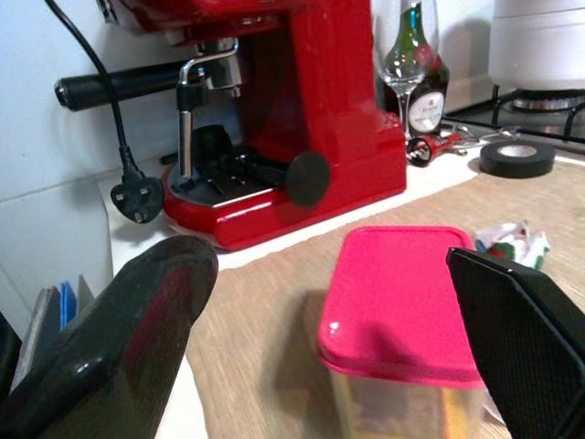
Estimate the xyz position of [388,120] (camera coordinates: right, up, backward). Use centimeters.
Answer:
(9.4, 9.9, -37.2)

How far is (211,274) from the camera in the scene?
0.306 feet

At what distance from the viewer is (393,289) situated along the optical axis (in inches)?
6.40

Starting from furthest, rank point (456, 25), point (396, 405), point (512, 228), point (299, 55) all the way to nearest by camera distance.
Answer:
point (456, 25)
point (299, 55)
point (512, 228)
point (396, 405)

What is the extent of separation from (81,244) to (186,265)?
45.7 centimetres

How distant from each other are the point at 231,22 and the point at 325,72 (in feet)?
0.277

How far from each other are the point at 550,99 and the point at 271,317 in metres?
0.514

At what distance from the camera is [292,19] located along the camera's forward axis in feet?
0.950

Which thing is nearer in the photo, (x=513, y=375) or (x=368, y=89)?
(x=513, y=375)

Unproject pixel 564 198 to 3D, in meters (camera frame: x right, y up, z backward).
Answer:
(0.241, 0.019, -0.331)

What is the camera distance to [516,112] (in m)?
0.549

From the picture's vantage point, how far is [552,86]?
49.3 cm

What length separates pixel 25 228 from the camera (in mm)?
428

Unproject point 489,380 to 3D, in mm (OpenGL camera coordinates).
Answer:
(43, -36, -82)

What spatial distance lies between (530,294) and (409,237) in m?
0.122

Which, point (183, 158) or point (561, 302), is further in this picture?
point (183, 158)

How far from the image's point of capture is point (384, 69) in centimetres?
46.9

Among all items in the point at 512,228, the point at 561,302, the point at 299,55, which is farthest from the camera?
the point at 299,55

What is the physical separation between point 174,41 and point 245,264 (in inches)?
7.61

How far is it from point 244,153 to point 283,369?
0.254 meters

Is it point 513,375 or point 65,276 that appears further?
point 65,276

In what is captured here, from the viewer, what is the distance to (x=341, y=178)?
352mm

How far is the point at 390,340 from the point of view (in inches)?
5.50
